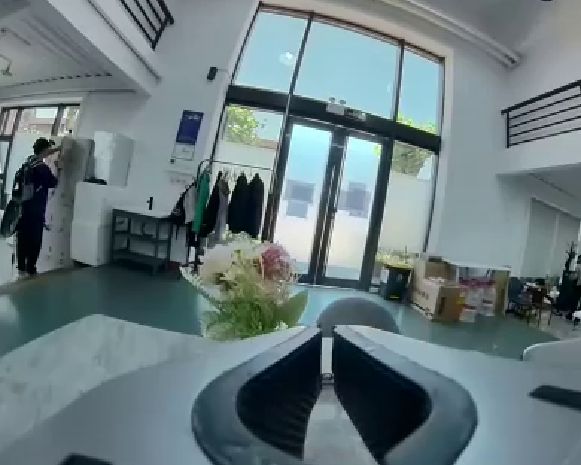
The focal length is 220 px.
Guess how far the flowers is from the lens. Reply in plain English.
=> Close to 0.24 m.
the depth at the spot at <158, 106>? Reply in plain English.
=> 2.79 m, roughly.
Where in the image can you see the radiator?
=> I can't find the radiator in this picture.
